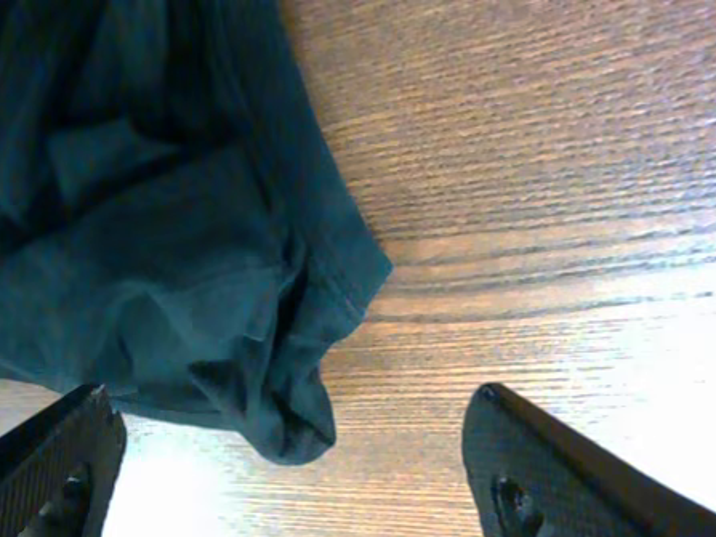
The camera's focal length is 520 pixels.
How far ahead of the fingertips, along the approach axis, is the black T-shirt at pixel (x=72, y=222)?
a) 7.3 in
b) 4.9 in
b)
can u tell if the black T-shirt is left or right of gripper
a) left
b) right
a)
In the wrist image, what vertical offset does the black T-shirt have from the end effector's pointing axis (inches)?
up: 0.4 in
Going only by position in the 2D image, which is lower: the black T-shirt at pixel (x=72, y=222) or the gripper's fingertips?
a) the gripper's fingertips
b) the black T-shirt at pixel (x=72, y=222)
a)
